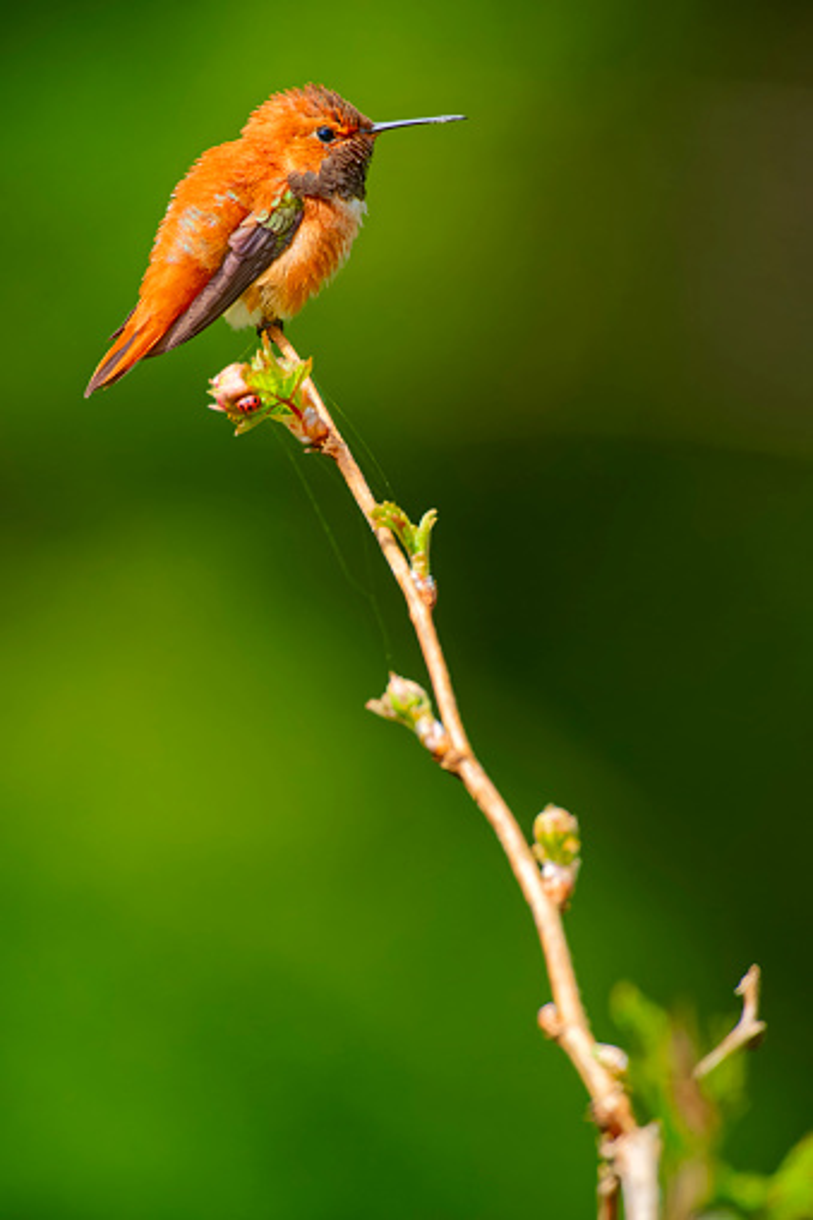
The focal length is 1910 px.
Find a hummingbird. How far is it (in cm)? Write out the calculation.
Location: (253, 224)
Endpoints: (85, 396), (358, 113)
Apparent size = √((358 - 85)² + (396 - 113)²) = 393 px
True size ≈ 6.9 cm
Distance from the camera = focal length × true size / apparent size = 1910 × 6.9 / 393 = 33.5 cm
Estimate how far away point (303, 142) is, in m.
0.338
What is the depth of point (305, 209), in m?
0.343
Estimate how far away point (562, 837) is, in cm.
21.5
